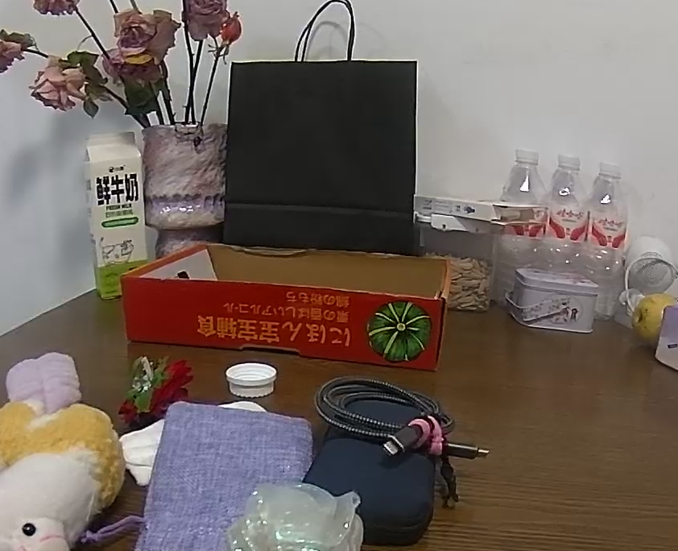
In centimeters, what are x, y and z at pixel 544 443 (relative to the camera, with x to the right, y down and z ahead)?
(15.8, 12.0, 42.1)

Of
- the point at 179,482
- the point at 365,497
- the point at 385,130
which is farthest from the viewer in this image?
the point at 385,130

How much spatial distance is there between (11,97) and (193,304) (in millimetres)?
672

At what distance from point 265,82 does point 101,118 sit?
1.071 ft

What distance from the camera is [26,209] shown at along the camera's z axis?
3.190ft

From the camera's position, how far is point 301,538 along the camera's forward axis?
0.213 metres

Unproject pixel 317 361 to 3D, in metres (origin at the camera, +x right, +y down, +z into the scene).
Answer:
(-0.020, 0.081, 0.564)

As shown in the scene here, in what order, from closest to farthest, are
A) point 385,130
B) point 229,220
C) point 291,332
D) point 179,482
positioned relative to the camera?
point 179,482 < point 291,332 < point 385,130 < point 229,220

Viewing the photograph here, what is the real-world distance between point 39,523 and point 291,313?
0.350m

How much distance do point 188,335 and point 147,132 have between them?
0.353 m

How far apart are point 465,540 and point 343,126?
0.575 metres

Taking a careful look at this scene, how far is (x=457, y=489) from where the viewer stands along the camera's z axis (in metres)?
0.353

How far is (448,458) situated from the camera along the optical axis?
356 millimetres

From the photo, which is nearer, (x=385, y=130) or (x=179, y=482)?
(x=179, y=482)

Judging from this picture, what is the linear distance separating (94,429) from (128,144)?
59.2cm

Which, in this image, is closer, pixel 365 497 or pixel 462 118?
pixel 365 497

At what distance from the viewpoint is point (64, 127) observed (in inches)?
36.73

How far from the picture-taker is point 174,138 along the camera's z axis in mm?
781

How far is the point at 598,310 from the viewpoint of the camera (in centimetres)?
80.8

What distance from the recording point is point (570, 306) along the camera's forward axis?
731 mm

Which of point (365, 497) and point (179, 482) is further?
point (179, 482)

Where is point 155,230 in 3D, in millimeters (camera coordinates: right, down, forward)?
(-266, -73, 858)

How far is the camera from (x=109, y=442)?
0.297 m
